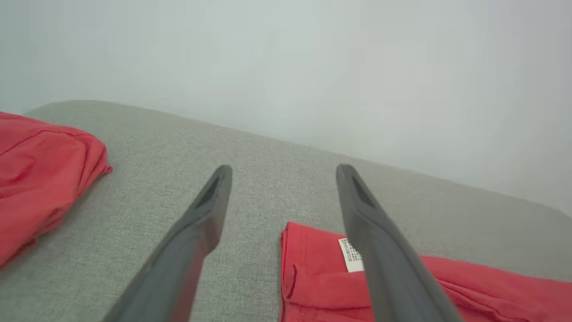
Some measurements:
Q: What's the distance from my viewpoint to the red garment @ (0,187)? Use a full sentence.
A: Measured from the camera, the red garment @ (0,187) is 19 cm away.
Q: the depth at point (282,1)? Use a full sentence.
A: The estimated depth of point (282,1) from the camera is 48 cm.
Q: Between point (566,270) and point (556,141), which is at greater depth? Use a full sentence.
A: Of point (566,270) and point (556,141), the more remote from the camera is point (556,141).
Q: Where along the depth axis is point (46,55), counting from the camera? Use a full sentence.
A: Point (46,55) appears at a camera distance of 50 cm.
